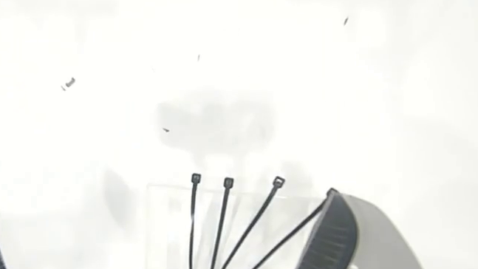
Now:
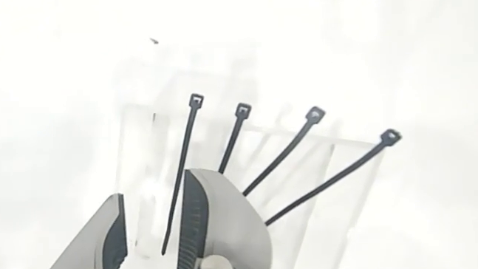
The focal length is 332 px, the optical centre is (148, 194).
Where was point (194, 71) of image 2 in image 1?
[195, 153]
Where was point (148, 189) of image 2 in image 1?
[172, 239]
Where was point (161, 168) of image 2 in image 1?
[178, 225]
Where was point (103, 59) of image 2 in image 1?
[128, 149]
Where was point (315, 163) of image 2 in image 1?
[294, 213]
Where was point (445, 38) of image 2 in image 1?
[370, 119]
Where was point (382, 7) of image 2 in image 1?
[321, 103]
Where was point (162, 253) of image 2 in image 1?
out of view
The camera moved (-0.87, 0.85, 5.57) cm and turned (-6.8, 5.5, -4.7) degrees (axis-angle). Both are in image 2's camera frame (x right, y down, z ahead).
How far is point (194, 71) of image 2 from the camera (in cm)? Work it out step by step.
Match in image 1: (195, 153)
Lens distortion: small
With the camera's turn undone = (195, 153) rotated by (6.8, -5.5, 4.7) degrees = (168, 116)
Disparity in y = 116 - 71 = 45 px
Pixels from centre = 116 - 194 = -78 px
Depth = (focal length · move down - pixels from centre · move ahead) / disparity = (332 · 0.85 - (-78) · 5.57) / 45 = (282.2 - (-434.46)) / 45 = 716.66 / 45 = 15.9 cm
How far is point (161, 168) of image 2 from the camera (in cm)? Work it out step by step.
Match in image 1: (178, 225)
Lens distortion: small
With the camera's turn undone = (178, 225) rotated by (6.8, -5.5, 4.7) degrees = (145, 187)
Disparity in y = 187 - 168 = 19 px
Pixels from centre = 187 - 194 = -7 px
Depth = (focal length · move down - pixels from centre · move ahead) / disparity = (332 · 0.85 - (-7) · 5.57) / 19 = (282.2 - (-38.99)) / 19 = 321.19 / 19 = 16.9 cm
